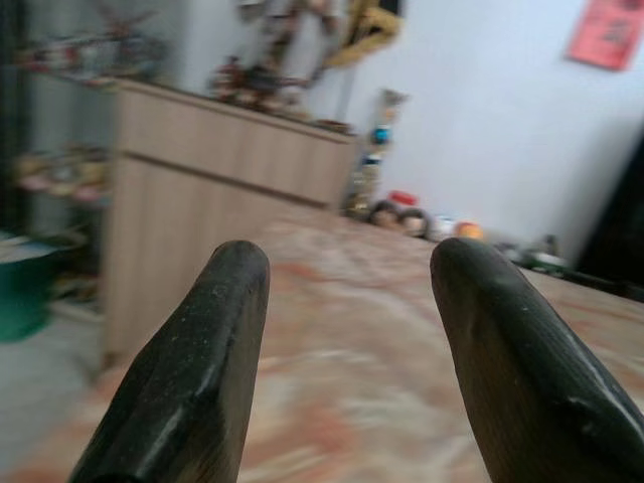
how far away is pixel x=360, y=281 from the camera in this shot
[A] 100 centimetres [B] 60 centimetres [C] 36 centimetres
[B] 60 centimetres

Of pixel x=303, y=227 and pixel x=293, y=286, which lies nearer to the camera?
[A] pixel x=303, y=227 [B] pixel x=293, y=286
[B] pixel x=293, y=286

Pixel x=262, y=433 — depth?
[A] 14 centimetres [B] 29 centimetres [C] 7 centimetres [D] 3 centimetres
[B] 29 centimetres

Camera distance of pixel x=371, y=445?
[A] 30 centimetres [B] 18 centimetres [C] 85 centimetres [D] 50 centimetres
[A] 30 centimetres

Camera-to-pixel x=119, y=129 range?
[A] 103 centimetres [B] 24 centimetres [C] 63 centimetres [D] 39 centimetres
[A] 103 centimetres

